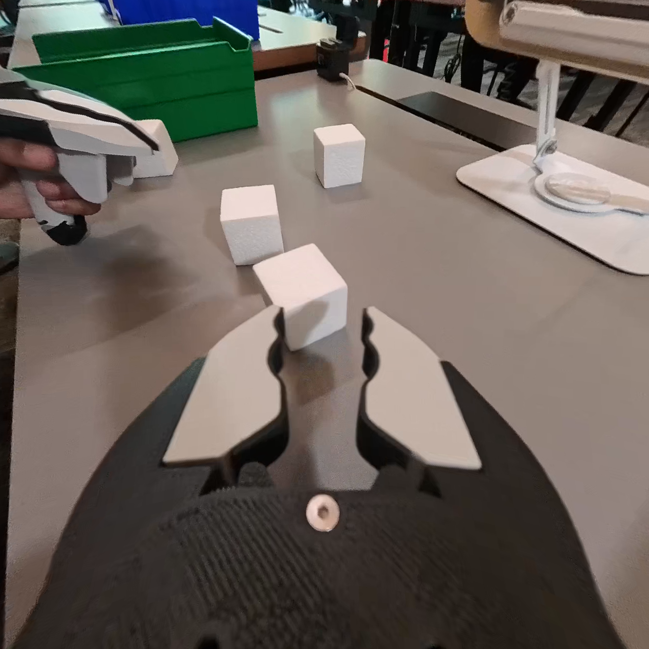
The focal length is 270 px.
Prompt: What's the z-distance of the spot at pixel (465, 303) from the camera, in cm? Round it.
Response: 23 centimetres

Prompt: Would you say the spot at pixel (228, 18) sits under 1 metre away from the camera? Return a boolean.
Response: true

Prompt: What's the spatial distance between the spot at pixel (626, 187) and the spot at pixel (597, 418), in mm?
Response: 316 millimetres

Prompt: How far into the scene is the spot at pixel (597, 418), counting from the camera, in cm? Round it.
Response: 17 centimetres

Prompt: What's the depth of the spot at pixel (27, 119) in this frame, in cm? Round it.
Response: 17 centimetres

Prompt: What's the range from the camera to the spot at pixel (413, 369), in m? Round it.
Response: 0.09 metres

